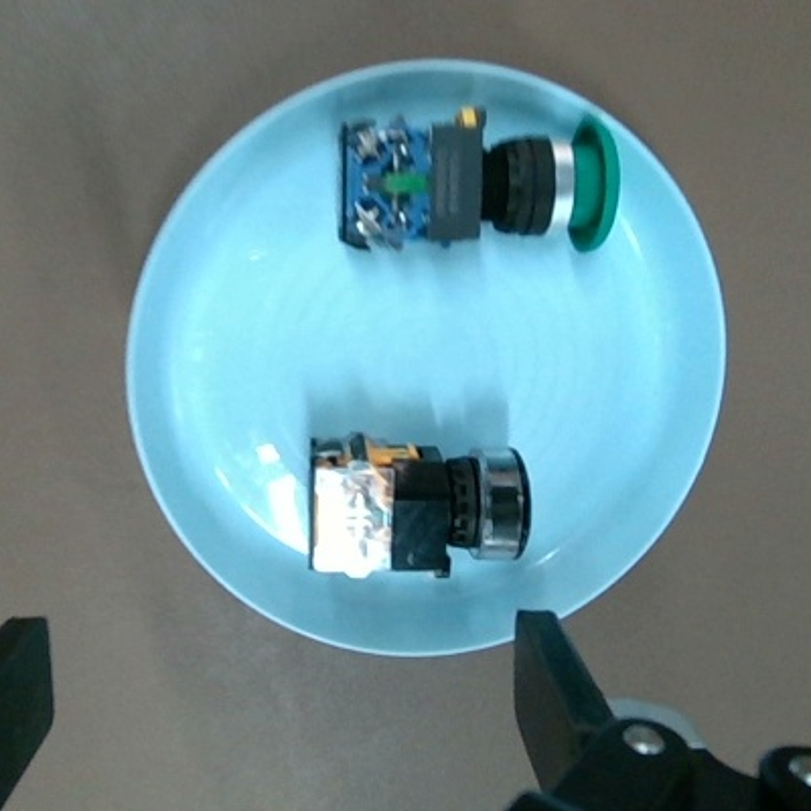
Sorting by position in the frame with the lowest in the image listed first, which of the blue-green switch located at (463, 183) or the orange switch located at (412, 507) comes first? the orange switch
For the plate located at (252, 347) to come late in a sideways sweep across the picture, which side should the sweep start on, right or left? right
